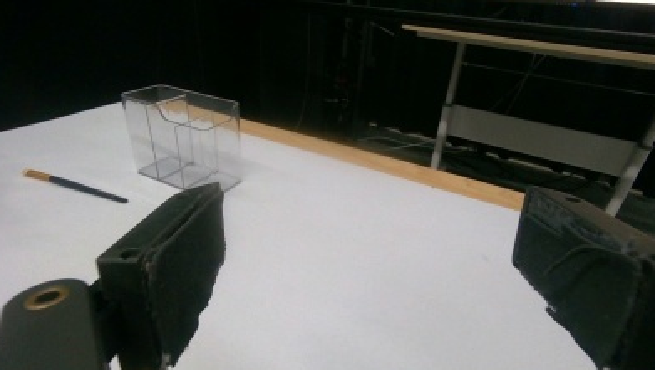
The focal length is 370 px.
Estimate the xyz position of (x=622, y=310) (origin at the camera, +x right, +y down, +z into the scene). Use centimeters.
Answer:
(5.2, 2.2, 6.3)

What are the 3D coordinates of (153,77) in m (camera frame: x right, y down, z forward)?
(-0.695, -0.428, 1.459)

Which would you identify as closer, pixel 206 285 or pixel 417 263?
pixel 206 285

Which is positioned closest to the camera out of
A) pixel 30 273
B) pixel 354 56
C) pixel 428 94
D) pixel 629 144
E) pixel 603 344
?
pixel 603 344

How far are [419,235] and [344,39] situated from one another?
152.2cm

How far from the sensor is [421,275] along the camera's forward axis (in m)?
0.332

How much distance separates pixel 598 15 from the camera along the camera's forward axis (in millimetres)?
1347

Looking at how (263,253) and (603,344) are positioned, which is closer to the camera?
(603,344)

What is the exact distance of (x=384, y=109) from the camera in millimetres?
2187

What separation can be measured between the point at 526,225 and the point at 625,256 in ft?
0.086

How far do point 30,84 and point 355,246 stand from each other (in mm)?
1216

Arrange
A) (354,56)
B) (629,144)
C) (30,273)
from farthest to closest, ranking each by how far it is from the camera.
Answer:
(354,56)
(629,144)
(30,273)

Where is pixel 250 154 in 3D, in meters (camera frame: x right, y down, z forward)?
(-0.112, -0.044, 0.532)

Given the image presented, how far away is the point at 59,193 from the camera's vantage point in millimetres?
414

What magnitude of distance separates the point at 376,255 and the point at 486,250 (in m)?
0.117

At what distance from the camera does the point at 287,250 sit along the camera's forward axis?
35.2cm

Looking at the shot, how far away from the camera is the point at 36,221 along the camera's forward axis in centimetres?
36.6

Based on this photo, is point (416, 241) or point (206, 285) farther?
point (416, 241)

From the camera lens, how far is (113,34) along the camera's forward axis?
4.168ft

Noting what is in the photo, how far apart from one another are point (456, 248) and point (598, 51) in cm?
89.0

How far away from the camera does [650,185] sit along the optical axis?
180.7cm

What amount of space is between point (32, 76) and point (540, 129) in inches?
72.71

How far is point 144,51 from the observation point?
1.390 metres
